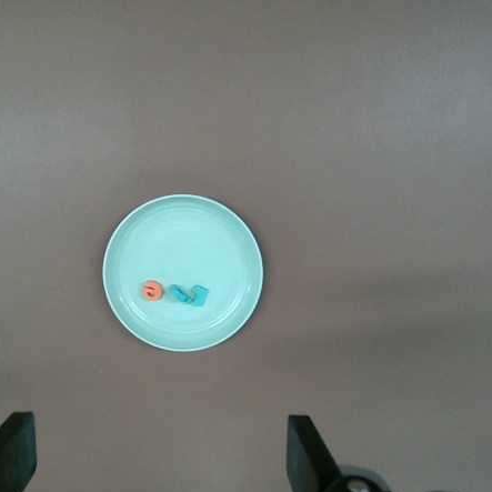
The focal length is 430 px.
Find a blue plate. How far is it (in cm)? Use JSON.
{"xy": [184, 241], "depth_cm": 54.6}
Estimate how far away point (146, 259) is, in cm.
55.0
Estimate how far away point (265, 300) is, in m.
0.561
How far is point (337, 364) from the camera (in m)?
0.573
